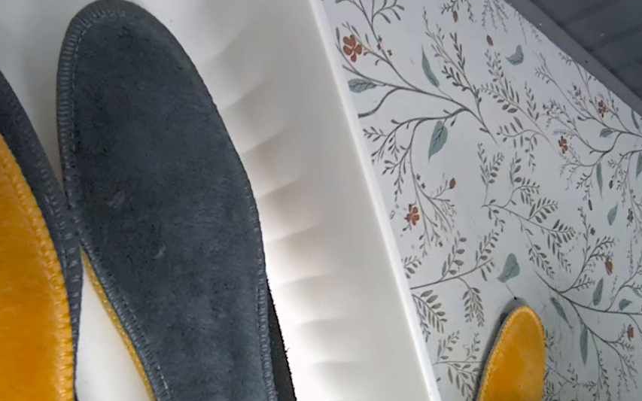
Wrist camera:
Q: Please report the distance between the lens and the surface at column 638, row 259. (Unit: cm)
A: 57.6
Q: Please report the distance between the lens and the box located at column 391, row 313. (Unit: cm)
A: 22.8
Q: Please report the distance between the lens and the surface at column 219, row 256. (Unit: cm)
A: 21.4
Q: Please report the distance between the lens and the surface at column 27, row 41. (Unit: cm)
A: 20.5
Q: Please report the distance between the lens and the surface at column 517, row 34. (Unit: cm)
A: 47.3
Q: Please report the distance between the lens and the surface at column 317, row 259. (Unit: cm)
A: 24.6
